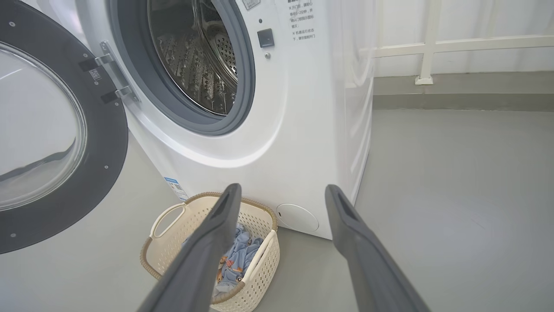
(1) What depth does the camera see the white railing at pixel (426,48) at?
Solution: 93.5 centimetres
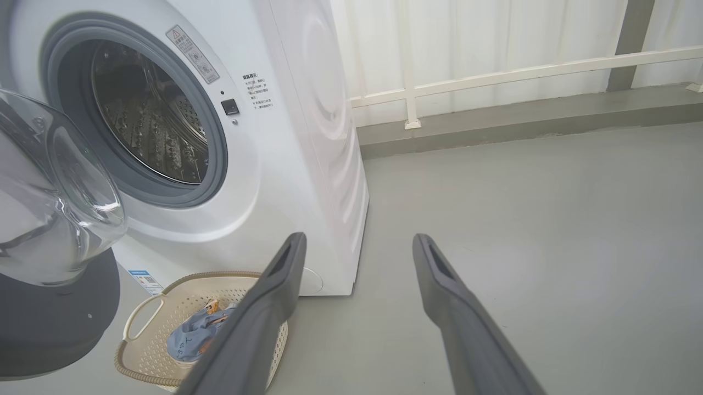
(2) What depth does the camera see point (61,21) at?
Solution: 36.8 centimetres
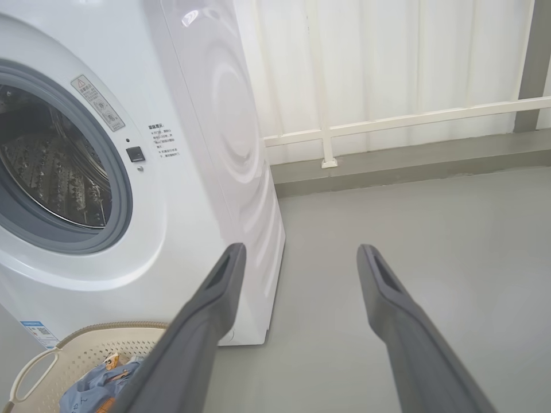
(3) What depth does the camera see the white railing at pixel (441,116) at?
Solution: 119.9 centimetres
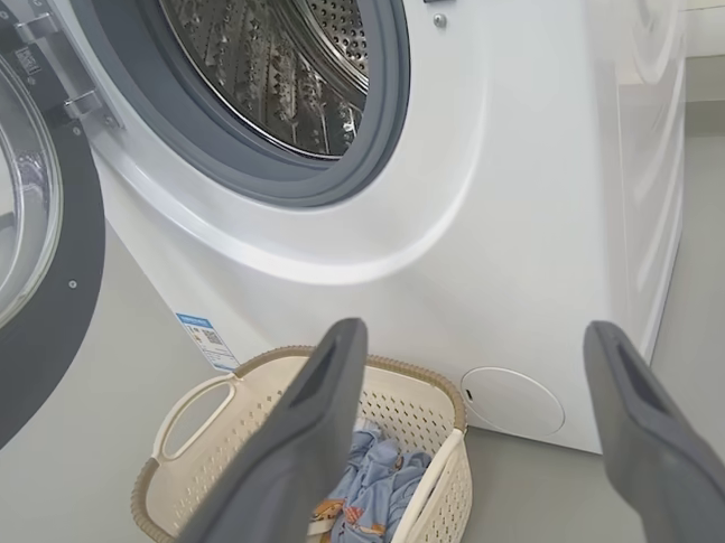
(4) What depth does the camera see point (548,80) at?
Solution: 32.7 centimetres
